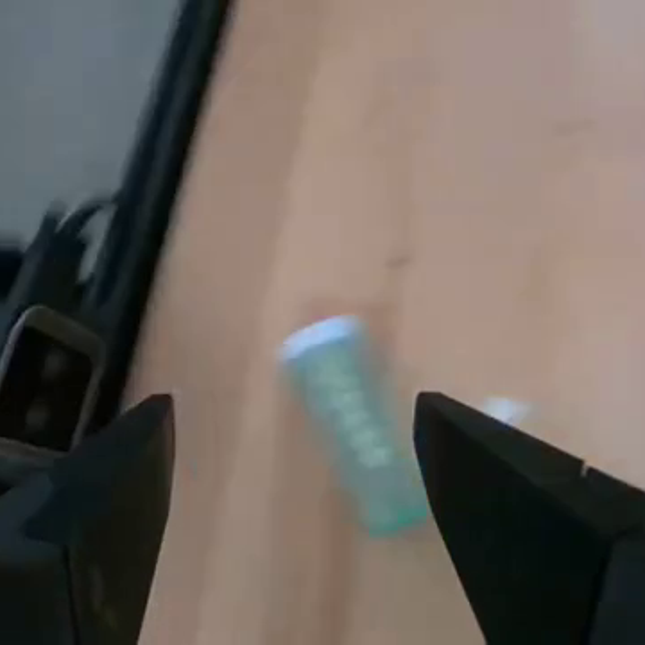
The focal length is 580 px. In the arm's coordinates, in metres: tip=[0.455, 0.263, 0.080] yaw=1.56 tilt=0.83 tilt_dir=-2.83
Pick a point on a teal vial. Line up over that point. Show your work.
Teal vial: at (353, 430)
Going straight down, the gripper lands at: (373, 482)
Offset right in the picture ≈ -0.004 m
Offset up in the picture ≈ 0.016 m
Picture right, in the arm's axes = (cos(yaw), sin(yaw)) = (cos(1.56), sin(1.56)) = (0.011, 1.000)
Picture up, in the arm's axes = (-sin(yaw), cos(yaw)) = (-1.000, 0.011)
Move = offset right × picture right + offset up × picture up = -0.004 × (0.011, 1.000) + 0.016 × (-1.000, 0.011) = (-0.016, -0.004) m
Goal = tip + move = (0.455, 0.263) + (-0.016, -0.004) = (0.439, 0.259) m
Distance to move = √((-0.016)² + (-0.004)²) = 0.016 m
Already lined up (within 0.02 m)? 0.016 < 0.02, so yes
